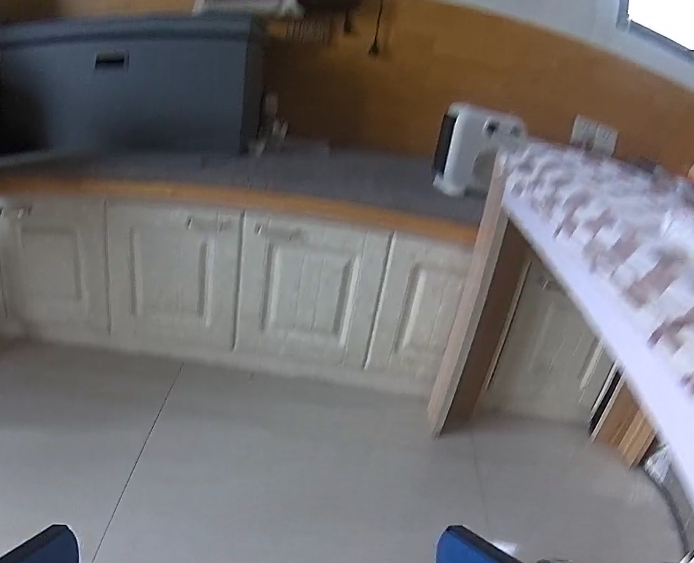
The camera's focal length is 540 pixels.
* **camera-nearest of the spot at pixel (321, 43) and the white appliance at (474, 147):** white appliance at (474, 147)
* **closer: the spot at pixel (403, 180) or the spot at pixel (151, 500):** spot at pixel (151, 500)
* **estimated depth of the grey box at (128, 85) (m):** 1.3
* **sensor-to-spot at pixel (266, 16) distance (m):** 1.5
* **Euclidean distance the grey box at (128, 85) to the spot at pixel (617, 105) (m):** 1.5
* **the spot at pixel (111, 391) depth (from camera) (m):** 1.3
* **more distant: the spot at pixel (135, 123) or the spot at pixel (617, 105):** spot at pixel (617, 105)
